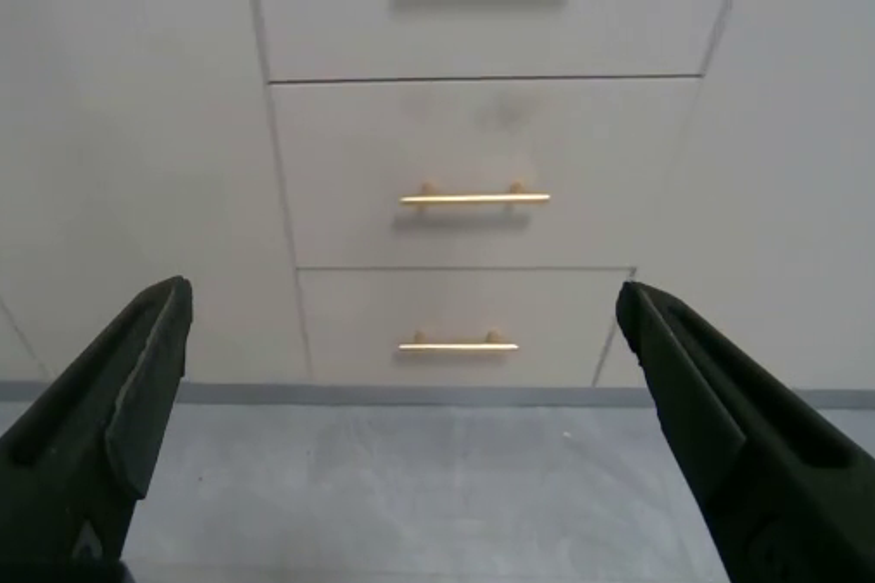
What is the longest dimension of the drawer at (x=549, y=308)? 38.5 cm
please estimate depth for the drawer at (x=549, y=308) 69.6 cm
